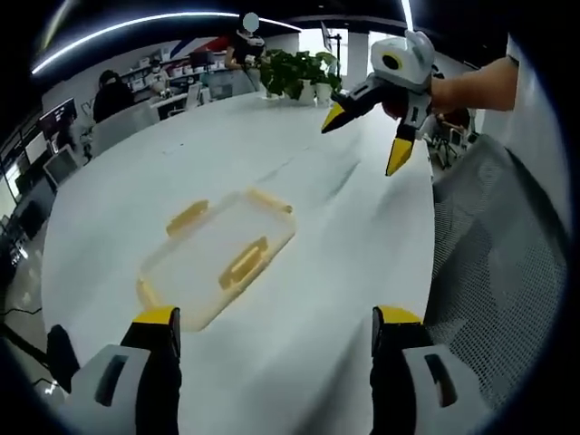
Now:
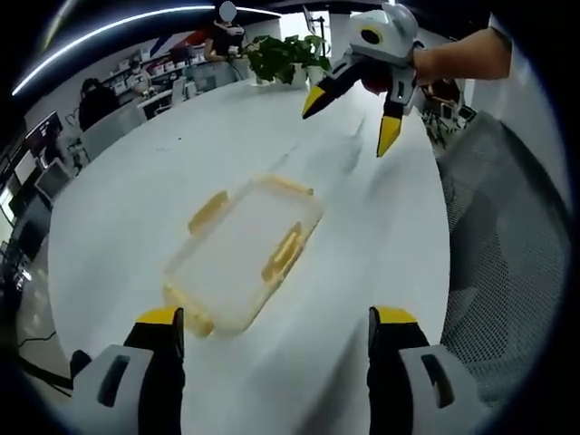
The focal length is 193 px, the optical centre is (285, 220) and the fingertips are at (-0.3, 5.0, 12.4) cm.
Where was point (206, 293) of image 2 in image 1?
[173, 291]
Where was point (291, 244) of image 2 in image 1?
[252, 257]
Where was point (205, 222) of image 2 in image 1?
[183, 227]
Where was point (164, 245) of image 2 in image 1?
[146, 243]
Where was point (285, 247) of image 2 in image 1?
[245, 260]
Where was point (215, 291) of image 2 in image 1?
[181, 291]
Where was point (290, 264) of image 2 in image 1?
[252, 276]
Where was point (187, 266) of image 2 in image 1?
[162, 265]
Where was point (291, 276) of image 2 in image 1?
[251, 288]
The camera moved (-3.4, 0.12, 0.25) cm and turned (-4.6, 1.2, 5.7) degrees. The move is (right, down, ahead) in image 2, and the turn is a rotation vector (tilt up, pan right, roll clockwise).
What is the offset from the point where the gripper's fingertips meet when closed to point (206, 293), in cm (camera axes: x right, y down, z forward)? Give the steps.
Same point in image 1: (173, 291)
Lens distortion: too large to triangulate
Depth ~ 16.2 cm
Right of the camera ~ -7.5 cm
Down from the camera ~ 6.9 cm
From the fingertips = (right, down, depth) - fingertips = (-7.5, 6.9, 16.2) - (-0.3, 5.0, 12.4) = (-7.2, 1.9, 3.8) cm
Between the fingers? no
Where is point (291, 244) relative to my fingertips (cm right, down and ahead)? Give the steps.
Same point in image 1: (252, 257)
Lens distortion: small
With the camera's turn undone = (252, 257) rotated by (4.6, -1.2, -5.7) degrees = (251, 245)
Parallax in x = 251 - 291 = -40 px
Pixels from centre = 251 - 285 = -34 px
Depth = (focal length * move right - pixels from centre * move ahead) / parallax = (193 * (-3.4) - (-34) * 0.25) / (-40) = (-656.2 - (-8.5)) / (-40) = -647.7 / (-40) = 16.2 cm
Right of the camera = (x - centre x) * depth / focal length = (291 - 285) * 16.2 / 193 = 0.5 cm
Down from the camera = (y - centre y) * depth / focal length = (244 - 220) * 16.2 / 193 = 2.0 cm
From the fingertips = (right, down, depth) - fingertips = (0.5, 2.0, 16.2) - (-0.3, 5.0, 12.4) = (0.8, -3.0, 3.8) cm
Between the fingers? no
